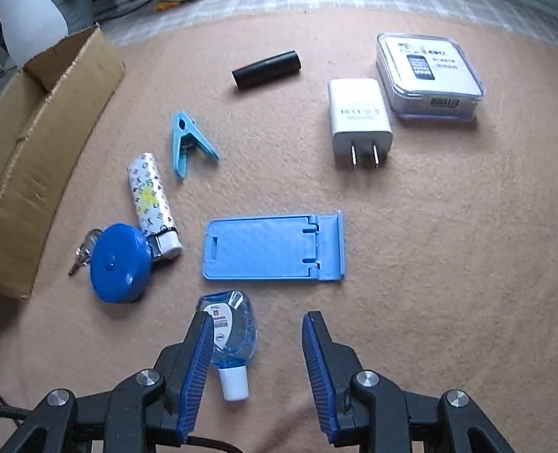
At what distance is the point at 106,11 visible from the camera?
15.17 inches

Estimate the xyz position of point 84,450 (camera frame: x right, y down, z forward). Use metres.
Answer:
(-0.047, 0.055, 0.049)

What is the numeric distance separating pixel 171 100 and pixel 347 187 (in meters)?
0.166

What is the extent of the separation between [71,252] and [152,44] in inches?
9.79

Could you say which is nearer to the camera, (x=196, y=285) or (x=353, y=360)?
(x=353, y=360)

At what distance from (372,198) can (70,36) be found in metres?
0.336

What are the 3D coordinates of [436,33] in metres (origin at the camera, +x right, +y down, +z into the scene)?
(0.153, -0.185, 0.223)

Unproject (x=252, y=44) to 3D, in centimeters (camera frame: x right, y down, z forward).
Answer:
(-2.1, -16.8, 24.6)

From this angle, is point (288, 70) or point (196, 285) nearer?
point (196, 285)

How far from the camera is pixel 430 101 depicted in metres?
0.172

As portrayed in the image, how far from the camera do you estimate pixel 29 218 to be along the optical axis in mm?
179

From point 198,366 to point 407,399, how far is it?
63 mm

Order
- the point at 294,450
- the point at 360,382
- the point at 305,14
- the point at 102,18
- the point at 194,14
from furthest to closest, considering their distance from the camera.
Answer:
the point at 102,18 → the point at 194,14 → the point at 305,14 → the point at 294,450 → the point at 360,382

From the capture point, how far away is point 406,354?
0.137m

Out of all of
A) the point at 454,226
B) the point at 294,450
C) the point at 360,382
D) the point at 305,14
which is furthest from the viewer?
the point at 305,14

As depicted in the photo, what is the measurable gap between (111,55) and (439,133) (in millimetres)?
300

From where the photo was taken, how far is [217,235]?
0.570 ft

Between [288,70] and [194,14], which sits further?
[194,14]

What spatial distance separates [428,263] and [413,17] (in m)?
0.255

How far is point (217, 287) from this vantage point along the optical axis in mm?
167

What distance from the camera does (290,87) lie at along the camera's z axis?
0.215m

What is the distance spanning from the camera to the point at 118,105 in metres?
0.249

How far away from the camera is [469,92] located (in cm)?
16.2
